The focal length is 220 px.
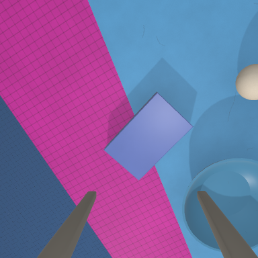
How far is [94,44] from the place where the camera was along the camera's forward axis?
0.888 ft

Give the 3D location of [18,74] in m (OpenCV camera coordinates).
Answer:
(-0.140, -0.070, 0.287)

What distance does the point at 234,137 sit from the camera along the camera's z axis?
0.279 m

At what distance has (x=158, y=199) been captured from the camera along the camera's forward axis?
0.307 metres

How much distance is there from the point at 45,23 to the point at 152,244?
0.336m

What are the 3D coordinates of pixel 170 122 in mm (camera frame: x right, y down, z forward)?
(51, -8, 260)

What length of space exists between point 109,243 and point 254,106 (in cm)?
28.5

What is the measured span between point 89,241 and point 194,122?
3.989 ft

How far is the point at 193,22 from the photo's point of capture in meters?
0.254

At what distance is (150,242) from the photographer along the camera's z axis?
0.323 metres

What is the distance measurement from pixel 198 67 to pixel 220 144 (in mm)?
106

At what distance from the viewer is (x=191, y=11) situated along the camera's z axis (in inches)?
9.92

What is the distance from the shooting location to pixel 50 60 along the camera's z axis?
27.9 cm

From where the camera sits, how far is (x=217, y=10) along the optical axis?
9.81 inches

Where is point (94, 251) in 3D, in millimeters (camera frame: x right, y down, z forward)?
(-198, 707, 1267)

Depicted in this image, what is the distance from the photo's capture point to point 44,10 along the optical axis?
0.268 metres
